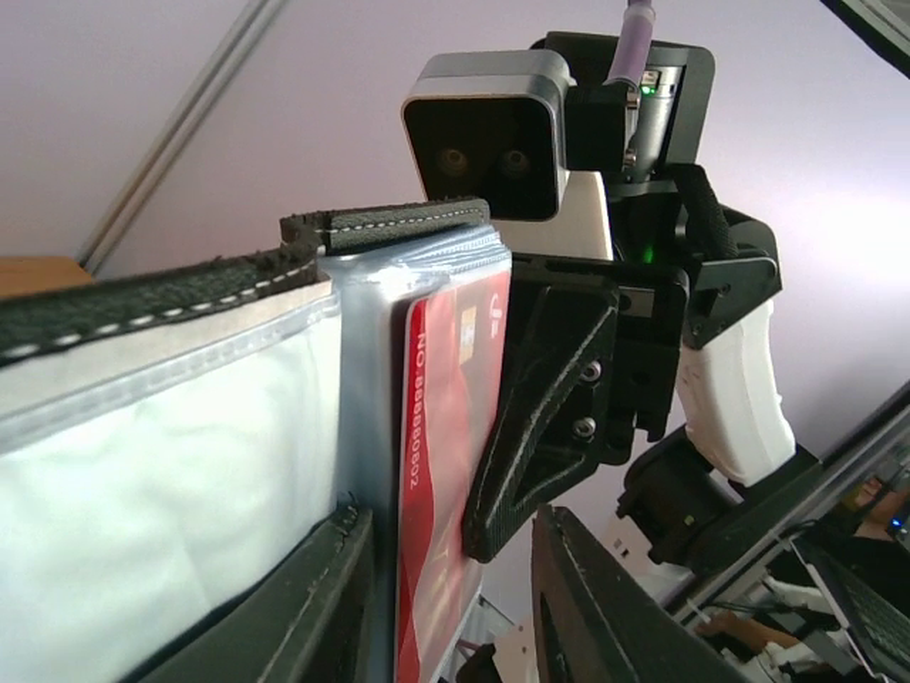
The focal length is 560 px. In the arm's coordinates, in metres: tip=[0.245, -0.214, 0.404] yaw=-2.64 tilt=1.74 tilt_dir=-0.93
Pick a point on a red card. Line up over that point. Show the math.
Red card: at (457, 326)
Going straight down, the gripper lands at: (405, 587)
Error right in the image ≈ -0.020 m, after correcting for the viewing angle (in raw pixels, the point is right of the landing spot)
Error up in the image ≈ 0.018 m
Image right, in the arm's axes = (cos(yaw), sin(yaw)) = (cos(-2.64), sin(-2.64)) = (-0.877, -0.481)
Image up, in the arm's axes = (-sin(yaw), cos(yaw)) = (0.481, -0.877)
Move = error right × image right + error up × image up = -0.020 × (-0.877, -0.481) + 0.018 × (0.481, -0.877) = (0.026, -0.006) m
New position = tip + move = (0.245, -0.214) + (0.026, -0.006) = (0.271, -0.220) m
Length of the move = √(0.026² + (-0.006)²) = 0.027 m
Lined up before moving (within 0.02 m)? 0.027 ≥ 0.02, so no
